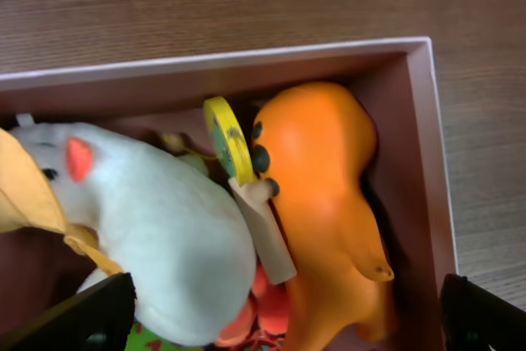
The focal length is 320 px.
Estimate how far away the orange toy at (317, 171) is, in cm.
16.1
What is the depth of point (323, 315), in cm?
16.1
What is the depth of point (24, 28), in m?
0.176
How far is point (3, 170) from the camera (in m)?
0.117
